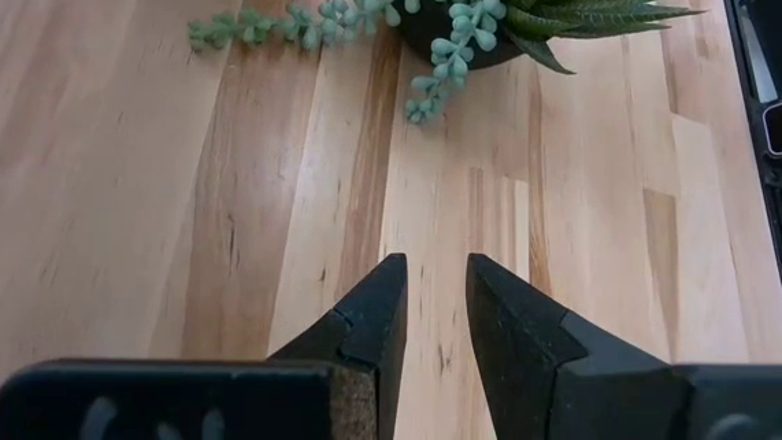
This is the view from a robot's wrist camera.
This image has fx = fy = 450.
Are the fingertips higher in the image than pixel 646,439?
Yes.

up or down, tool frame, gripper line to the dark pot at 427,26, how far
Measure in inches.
Up by 2.4 inches.

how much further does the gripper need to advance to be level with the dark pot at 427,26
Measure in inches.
5.5 inches.

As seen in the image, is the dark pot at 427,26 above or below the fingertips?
Above.

